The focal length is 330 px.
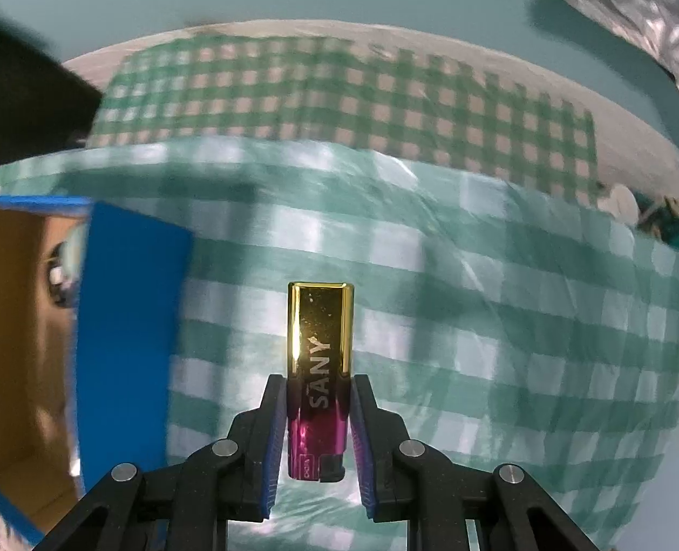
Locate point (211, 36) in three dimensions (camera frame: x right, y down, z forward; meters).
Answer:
(-0.273, -0.551, 0.570)

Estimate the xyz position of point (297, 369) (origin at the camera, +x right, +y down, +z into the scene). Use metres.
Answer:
(-0.014, 0.032, 0.110)

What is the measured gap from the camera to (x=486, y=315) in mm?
211

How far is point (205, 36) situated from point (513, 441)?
2.883 feet

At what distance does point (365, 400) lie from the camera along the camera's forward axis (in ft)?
0.325

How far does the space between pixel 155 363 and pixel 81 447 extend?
3.39 inches

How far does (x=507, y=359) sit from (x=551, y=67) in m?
0.617

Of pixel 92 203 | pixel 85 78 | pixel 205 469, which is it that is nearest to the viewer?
pixel 205 469

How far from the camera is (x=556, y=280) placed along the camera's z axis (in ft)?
0.680

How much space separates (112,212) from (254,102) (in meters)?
0.549

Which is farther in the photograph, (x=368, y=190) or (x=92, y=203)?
(x=368, y=190)

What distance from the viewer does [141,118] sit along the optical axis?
1.988 ft

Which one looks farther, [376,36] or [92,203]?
[376,36]

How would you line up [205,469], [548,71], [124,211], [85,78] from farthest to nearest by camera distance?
[85,78] > [548,71] > [124,211] > [205,469]

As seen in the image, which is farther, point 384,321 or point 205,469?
point 384,321

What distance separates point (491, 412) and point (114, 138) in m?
0.861

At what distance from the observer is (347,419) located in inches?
4.46

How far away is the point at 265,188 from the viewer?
0.735 feet

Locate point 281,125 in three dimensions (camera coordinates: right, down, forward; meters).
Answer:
(-0.103, -0.279, 0.566)

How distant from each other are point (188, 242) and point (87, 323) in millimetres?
106

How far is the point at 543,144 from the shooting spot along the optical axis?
21.02 inches

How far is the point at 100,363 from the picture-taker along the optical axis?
13.9cm

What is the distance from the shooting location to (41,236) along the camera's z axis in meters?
0.239
